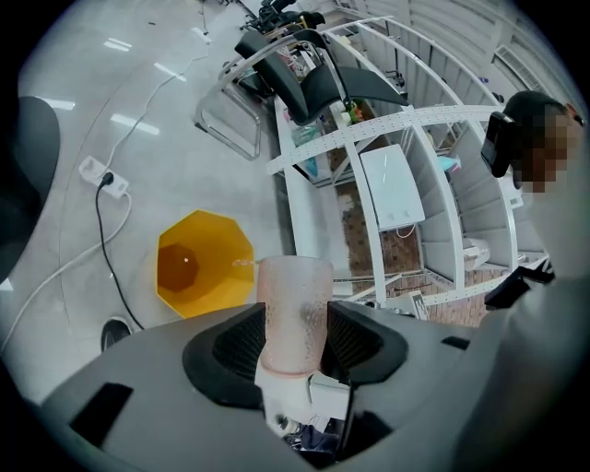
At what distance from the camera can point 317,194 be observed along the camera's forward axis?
4.403 feet

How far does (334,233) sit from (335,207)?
0.264 m

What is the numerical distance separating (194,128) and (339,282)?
157.4 cm

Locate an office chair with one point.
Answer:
(309,75)

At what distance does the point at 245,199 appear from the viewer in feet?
2.446

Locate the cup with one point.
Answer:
[293, 312]

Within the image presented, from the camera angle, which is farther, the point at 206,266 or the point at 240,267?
the point at 206,266

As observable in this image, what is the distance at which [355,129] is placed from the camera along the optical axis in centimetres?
69.4

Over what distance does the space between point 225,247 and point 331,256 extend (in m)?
1.141

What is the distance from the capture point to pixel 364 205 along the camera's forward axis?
687 mm

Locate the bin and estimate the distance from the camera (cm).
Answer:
(204, 263), 42.6 cm

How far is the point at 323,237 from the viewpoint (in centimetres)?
122.0

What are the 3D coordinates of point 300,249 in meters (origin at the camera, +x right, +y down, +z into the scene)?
(0.028, 0.096, 0.854)

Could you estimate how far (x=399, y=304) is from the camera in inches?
6.25

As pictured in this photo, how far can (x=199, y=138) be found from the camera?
514 mm

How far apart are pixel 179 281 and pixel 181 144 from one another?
1.820 feet

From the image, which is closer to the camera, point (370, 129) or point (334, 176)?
point (370, 129)

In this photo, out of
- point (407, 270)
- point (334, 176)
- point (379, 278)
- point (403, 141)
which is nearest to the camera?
point (379, 278)

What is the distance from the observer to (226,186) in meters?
0.636

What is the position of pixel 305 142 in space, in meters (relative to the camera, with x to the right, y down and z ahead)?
(0.078, -0.780, 1.066)
